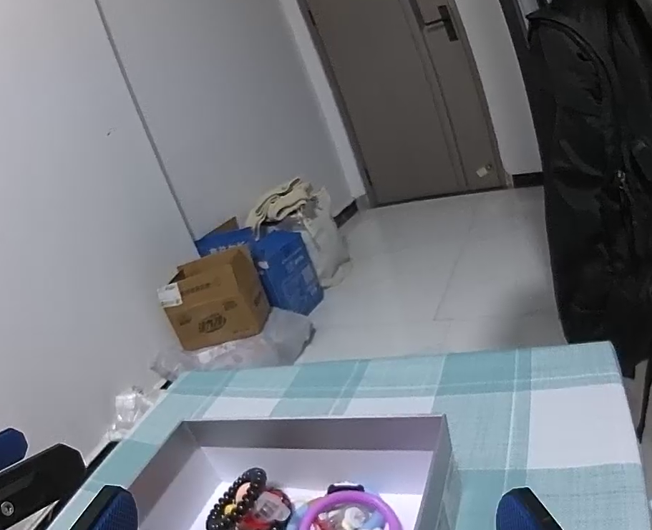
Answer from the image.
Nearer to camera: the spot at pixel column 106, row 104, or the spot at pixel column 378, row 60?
the spot at pixel column 106, row 104
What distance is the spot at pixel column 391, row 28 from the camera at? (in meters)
2.21 meters
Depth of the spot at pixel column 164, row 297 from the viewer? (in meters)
1.22 meters
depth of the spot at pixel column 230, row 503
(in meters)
0.24 meters
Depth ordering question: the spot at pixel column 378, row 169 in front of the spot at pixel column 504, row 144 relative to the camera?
no
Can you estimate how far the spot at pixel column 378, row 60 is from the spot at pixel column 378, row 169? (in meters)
0.67 meters
